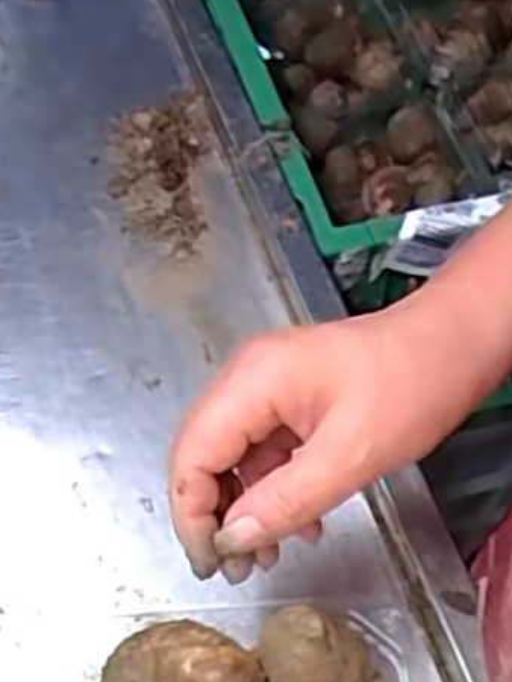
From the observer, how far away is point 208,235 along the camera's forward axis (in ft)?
1.733

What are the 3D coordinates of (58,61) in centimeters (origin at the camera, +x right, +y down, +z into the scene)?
(-11.7, -16.4, 59.3)

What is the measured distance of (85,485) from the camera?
445 millimetres

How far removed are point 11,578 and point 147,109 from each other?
286mm

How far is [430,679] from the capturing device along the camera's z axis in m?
0.399

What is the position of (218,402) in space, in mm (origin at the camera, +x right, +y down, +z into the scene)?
(-12, 20, 325)

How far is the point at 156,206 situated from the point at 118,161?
0.124 ft

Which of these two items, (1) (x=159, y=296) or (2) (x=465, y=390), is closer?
(2) (x=465, y=390)

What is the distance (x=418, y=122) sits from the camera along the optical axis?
797 mm

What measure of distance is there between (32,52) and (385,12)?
1.235 feet

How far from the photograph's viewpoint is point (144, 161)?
0.555m

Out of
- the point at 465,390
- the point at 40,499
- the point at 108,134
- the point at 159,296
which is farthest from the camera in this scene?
the point at 108,134

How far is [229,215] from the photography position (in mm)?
540

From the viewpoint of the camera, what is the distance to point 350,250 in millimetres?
527

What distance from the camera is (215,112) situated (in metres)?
0.577

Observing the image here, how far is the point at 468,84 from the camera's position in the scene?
0.832 metres

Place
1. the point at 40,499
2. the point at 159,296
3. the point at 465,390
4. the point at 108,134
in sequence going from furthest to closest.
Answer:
1. the point at 108,134
2. the point at 159,296
3. the point at 40,499
4. the point at 465,390

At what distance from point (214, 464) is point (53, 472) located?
147 millimetres

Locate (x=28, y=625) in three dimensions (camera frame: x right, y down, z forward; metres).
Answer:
(-0.095, 0.118, 0.406)

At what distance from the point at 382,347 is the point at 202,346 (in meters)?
0.177

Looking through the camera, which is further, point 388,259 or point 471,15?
point 471,15

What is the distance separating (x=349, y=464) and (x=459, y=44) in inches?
23.54

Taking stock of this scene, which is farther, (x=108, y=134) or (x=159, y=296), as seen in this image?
(x=108, y=134)
